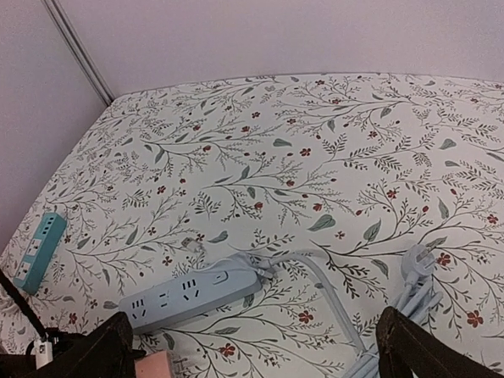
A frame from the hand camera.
Question: Relative to the long blue-grey plastic power strip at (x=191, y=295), is a rightward gripper move in the camera view a move away from or toward it?
Answer: away from

Question: If a tool sits on the left side of the long blue-grey plastic power strip in the camera's view and pushes it sideways, will the long blue-grey plastic power strip move away from the gripper?
Answer: no

